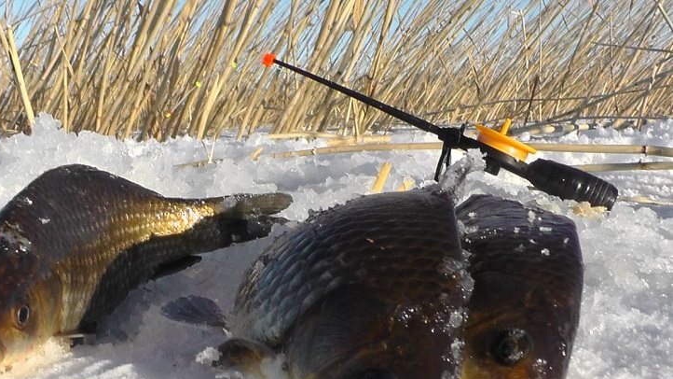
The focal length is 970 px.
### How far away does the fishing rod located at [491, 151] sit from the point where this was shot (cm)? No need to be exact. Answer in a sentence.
The camera sees the fishing rod located at [491, 151] at a depth of 98cm.

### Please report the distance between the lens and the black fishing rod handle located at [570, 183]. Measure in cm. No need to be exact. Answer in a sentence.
The black fishing rod handle located at [570, 183] is at a depth of 98cm.

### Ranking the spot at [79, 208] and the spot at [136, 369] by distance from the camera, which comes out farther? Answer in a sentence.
Between the spot at [79, 208] and the spot at [136, 369], the more distant from the lens is the spot at [79, 208].

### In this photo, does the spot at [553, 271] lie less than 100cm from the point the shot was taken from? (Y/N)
Y

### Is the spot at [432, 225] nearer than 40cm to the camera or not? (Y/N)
N

